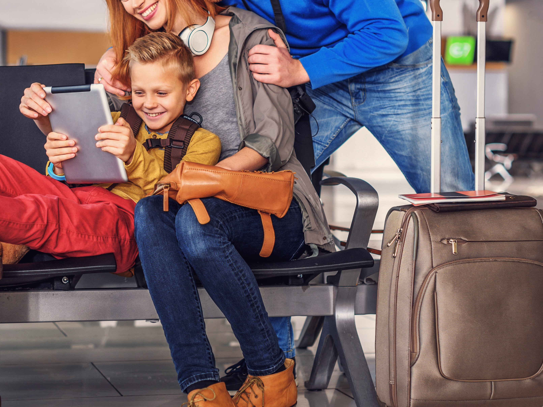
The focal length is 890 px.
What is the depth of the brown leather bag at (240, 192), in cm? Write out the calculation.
Edge pixels: (155, 188), (275, 235)
Physical size ≈ 27.0 cm
Size in pixels = √((275 - 155)² + (235 - 188)²) = 129 px
Distance from the camera = focal length × physical size / size in pixels = 890 × 27.0 / 129 = 186.3 cm
